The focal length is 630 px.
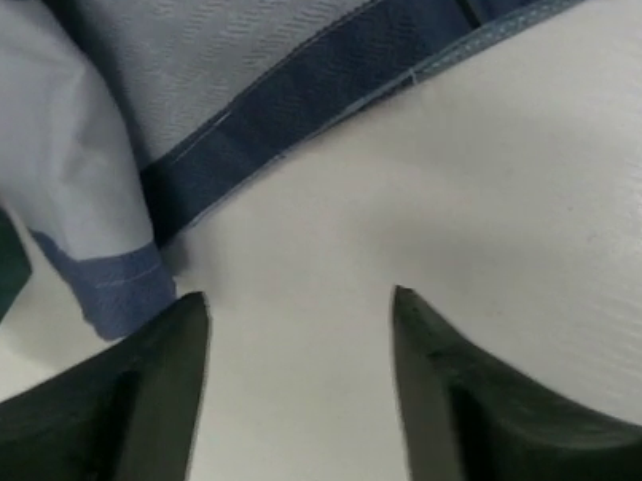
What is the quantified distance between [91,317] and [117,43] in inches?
3.81

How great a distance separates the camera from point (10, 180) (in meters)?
0.219

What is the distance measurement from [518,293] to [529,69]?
2.80 inches

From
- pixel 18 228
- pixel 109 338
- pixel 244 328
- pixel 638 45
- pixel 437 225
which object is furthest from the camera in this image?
pixel 18 228

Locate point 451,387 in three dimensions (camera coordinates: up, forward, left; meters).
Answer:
(-0.021, 0.089, -0.018)

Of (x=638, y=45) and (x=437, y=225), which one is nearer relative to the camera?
(x=638, y=45)

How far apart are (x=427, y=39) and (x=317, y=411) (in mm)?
155

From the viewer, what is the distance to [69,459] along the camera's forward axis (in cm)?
6.9

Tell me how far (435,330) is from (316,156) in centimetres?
10.1

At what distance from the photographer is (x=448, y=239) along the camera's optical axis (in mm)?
201

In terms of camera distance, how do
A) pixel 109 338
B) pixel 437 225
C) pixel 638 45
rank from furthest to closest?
pixel 109 338 → pixel 437 225 → pixel 638 45

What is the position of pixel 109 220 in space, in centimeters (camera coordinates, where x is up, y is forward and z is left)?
(0.7, 20.3, 6.8)

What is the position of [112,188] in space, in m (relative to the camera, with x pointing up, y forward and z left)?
(0.017, 0.203, 0.068)

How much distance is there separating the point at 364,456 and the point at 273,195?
117 millimetres

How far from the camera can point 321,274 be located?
225 mm

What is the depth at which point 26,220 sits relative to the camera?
0.767ft

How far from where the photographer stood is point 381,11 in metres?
0.170

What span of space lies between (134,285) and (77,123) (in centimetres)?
5.7

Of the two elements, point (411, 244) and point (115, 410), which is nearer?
point (115, 410)

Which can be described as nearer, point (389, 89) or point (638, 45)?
point (638, 45)

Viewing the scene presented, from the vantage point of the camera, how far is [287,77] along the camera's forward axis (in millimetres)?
187

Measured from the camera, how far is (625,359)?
19.7 cm

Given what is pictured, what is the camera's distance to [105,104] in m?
0.203
